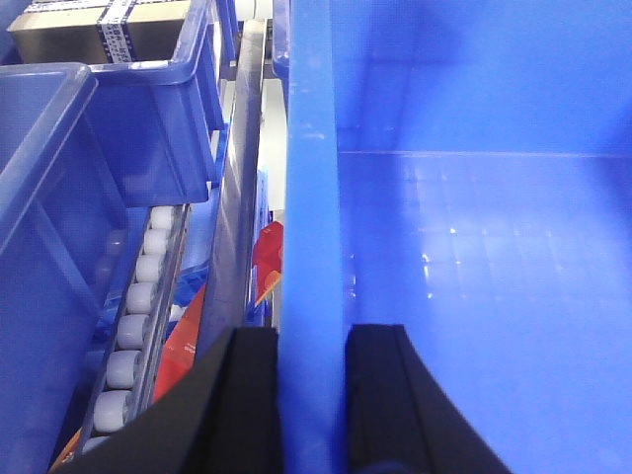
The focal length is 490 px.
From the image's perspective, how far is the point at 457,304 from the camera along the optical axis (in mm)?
287

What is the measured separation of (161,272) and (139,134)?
135 mm

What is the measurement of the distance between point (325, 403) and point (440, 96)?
268mm

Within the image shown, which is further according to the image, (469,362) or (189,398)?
(469,362)

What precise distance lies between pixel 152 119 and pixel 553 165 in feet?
1.093

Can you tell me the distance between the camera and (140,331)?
0.434 m

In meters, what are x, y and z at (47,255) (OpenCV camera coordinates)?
(-0.173, 0.027, 0.331)

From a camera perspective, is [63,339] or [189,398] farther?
[63,339]

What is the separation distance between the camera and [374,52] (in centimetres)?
29.7

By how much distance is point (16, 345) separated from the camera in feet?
0.986

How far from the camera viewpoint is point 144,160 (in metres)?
0.481

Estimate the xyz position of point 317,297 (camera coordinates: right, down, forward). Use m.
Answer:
(0.003, 0.020, 0.119)

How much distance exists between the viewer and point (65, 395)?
36.7cm

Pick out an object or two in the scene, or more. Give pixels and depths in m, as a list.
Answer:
- blue bin (474,247): 0.314 m

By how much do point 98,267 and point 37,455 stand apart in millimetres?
151

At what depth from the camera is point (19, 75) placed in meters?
0.377

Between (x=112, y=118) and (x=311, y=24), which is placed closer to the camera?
(x=311, y=24)

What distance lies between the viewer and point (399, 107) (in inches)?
12.80
